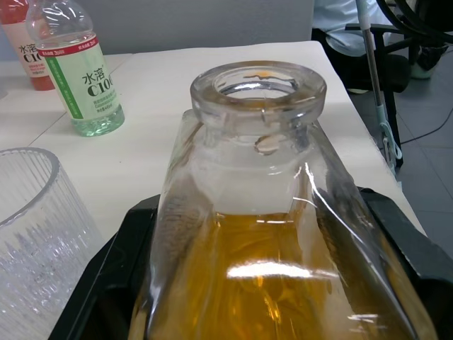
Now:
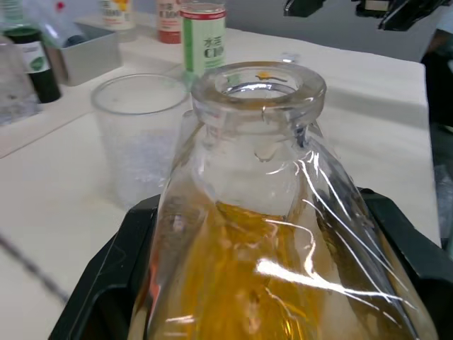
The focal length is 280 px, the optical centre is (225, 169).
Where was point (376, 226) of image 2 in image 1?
on the gripper
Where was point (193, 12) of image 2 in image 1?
[55, 47]
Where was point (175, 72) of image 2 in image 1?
[64, 123]
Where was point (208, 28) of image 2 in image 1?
[82, 62]
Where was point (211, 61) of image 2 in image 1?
[100, 99]
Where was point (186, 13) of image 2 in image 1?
[46, 50]
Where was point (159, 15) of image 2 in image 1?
[25, 61]
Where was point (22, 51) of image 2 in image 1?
out of view
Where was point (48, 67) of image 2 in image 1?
out of view
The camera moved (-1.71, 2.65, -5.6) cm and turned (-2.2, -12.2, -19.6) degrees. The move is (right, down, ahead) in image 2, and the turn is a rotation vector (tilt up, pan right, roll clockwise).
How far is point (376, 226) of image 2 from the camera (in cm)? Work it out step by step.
In image 1: it moves with the camera, so can't triangulate
Depth: about 6.6 cm
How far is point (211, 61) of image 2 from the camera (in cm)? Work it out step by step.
In image 1: (100, 99)
Lens distortion: small
Without the rotation = (100, 99) rotated by (2.2, 12.2, 19.6) degrees = (194, 66)
Shift in x = 194 - 211 = -17 px
Pixels from centre = 194 - 225 = -31 px
Depth = (focal length * move right - pixels from centre * move ahead) / shift = (280 * (-1.71) - (-31) * (-5.6)) / (-17) = (-478.8 - 173.6) / (-17) = -652.4 / (-17) = 38.4 cm
